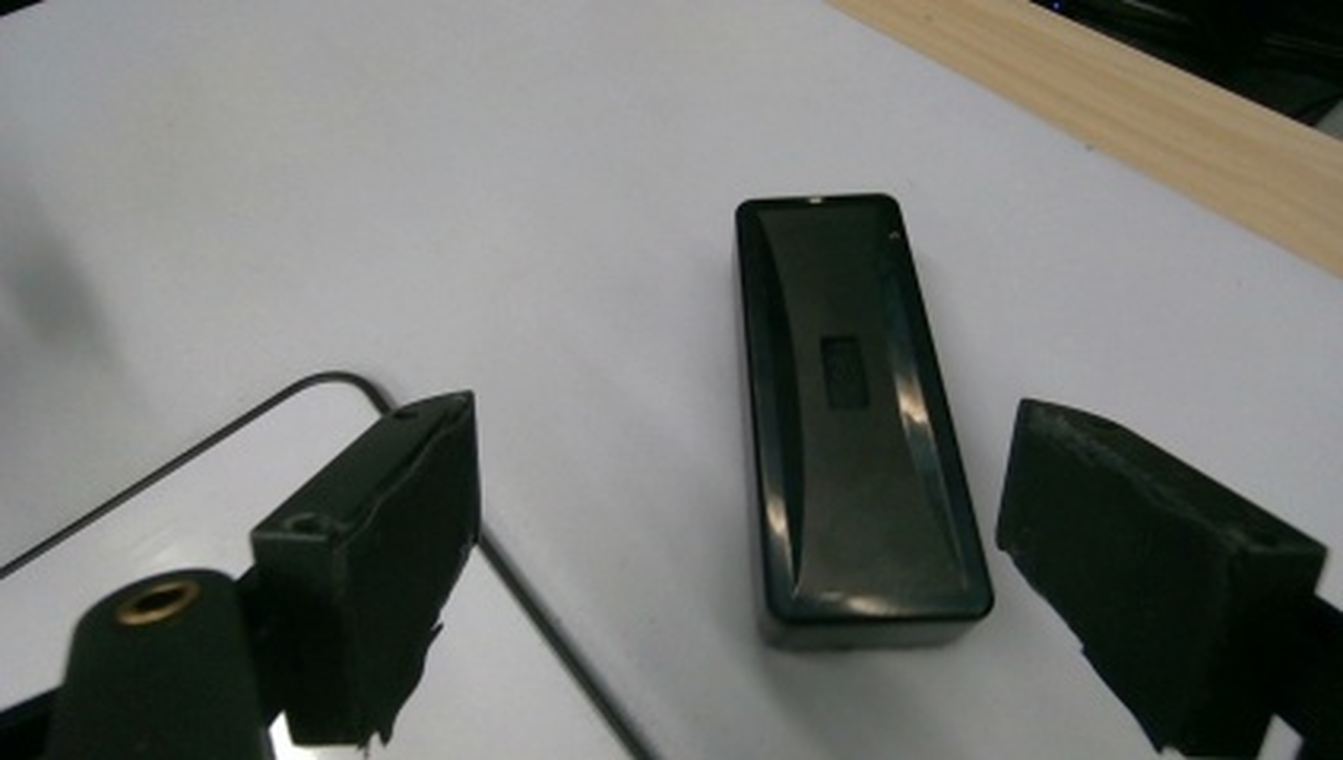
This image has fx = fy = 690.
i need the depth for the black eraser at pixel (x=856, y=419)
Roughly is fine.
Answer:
17 cm
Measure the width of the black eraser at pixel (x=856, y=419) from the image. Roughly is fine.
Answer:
5 cm
